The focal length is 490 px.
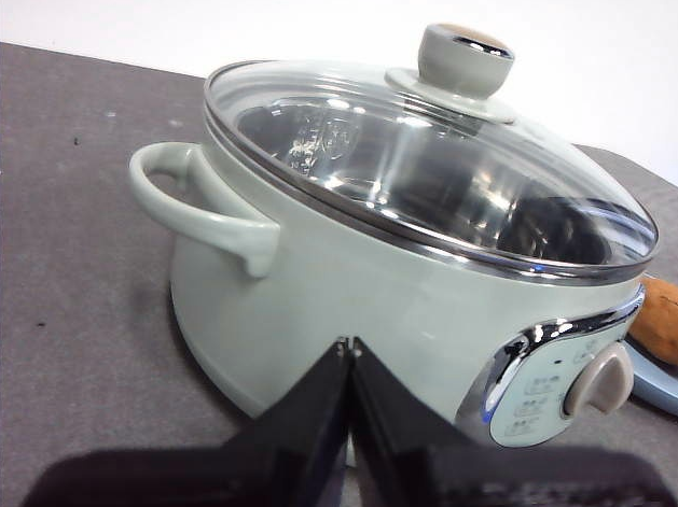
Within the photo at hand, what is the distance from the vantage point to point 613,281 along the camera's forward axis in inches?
7.88

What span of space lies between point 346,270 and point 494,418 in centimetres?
9.3

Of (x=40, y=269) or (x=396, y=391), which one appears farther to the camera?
(x=40, y=269)

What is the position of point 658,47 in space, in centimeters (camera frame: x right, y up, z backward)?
(62.2, 40.2, -94.4)

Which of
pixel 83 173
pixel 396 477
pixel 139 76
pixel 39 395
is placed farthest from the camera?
pixel 139 76

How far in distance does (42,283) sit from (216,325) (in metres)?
0.135

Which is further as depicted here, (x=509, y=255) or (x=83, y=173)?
(x=83, y=173)

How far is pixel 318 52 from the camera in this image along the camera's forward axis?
2.511 ft

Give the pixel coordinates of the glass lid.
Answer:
(428, 178)

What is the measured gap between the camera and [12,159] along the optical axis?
397 mm

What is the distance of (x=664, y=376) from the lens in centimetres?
38.3

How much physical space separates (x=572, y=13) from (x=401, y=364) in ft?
2.957

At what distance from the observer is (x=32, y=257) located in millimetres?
310

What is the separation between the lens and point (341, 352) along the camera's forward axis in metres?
0.119

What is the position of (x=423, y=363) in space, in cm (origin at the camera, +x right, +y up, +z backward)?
(3.3, -4.3, -19.1)

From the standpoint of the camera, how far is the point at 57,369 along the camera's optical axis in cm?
24.9

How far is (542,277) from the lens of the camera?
181mm

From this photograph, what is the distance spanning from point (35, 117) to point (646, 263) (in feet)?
1.667
